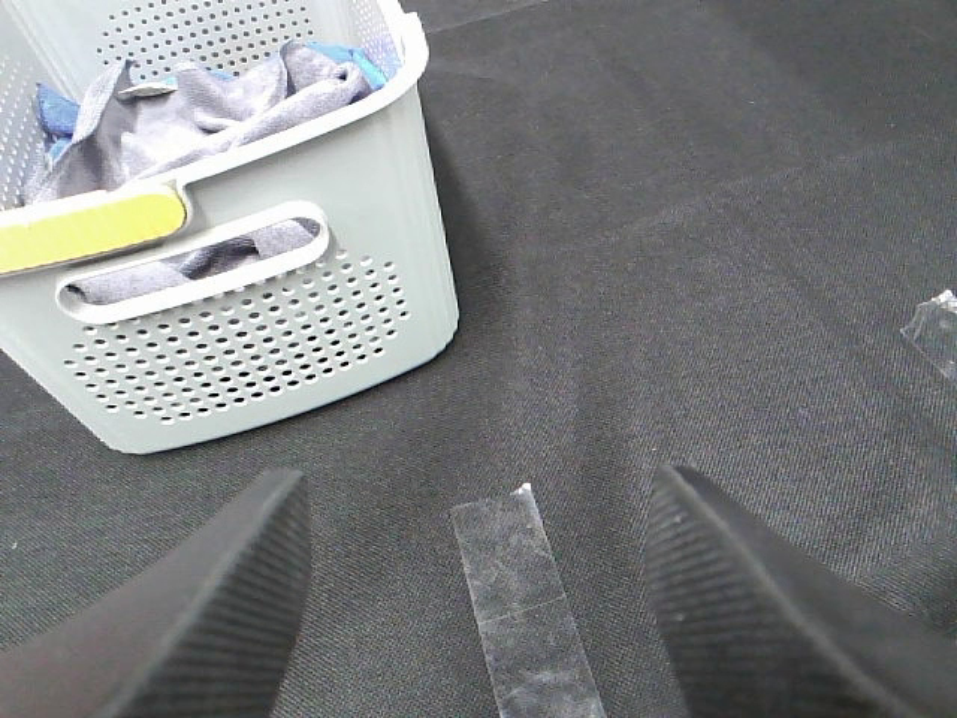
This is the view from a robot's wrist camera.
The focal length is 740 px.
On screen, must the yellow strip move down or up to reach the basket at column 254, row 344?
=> Down
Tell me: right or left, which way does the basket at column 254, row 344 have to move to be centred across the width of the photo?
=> Right
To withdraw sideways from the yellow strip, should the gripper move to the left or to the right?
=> Right
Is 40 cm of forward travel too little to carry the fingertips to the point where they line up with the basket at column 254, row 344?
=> No
